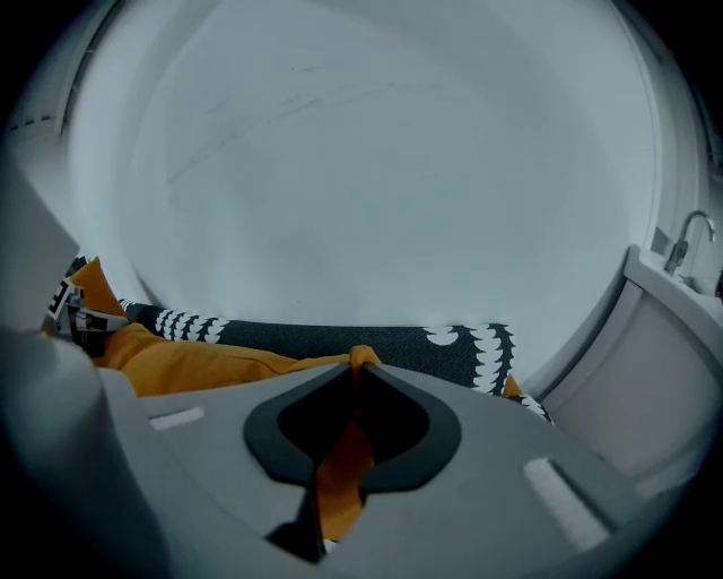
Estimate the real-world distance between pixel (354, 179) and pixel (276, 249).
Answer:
~0.141 metres
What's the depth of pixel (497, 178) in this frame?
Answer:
~0.152 metres
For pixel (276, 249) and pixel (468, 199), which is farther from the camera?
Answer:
Pixel (276, 249)
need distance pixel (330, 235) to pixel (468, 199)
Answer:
~0.174 metres
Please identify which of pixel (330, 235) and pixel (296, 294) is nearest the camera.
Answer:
Pixel (330, 235)
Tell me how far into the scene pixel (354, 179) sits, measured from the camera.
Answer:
~0.174 metres
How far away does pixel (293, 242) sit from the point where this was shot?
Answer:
~0.217 metres
